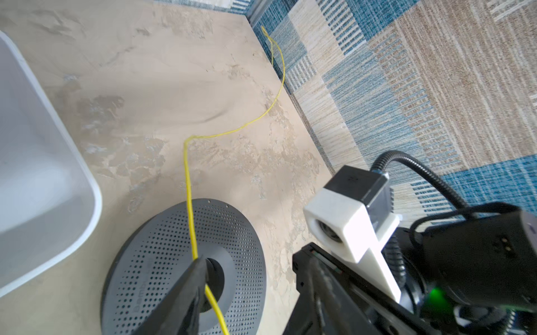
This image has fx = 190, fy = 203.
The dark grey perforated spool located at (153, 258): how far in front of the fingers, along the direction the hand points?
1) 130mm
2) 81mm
2

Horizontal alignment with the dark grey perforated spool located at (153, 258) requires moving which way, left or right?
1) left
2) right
1

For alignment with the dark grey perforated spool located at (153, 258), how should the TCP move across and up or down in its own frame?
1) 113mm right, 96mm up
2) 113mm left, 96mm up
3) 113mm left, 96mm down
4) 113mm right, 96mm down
3

